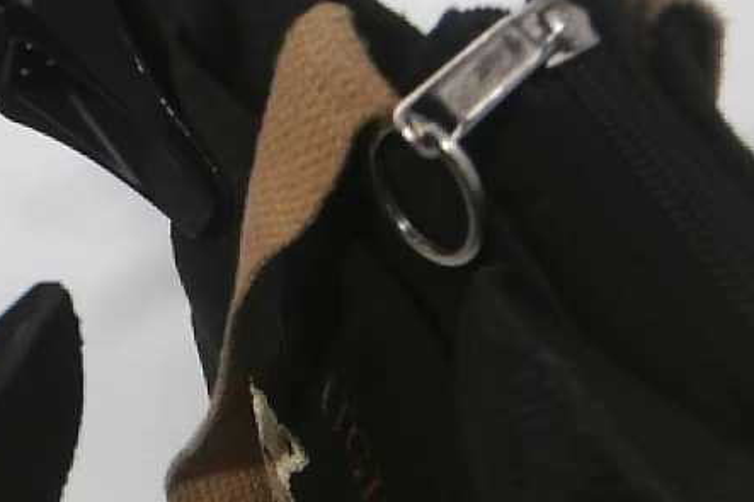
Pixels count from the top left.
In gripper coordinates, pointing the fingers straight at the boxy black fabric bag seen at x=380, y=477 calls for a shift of 2.1cm right and 4.5cm down.
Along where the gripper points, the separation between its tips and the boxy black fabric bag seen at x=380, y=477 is 2.1cm.
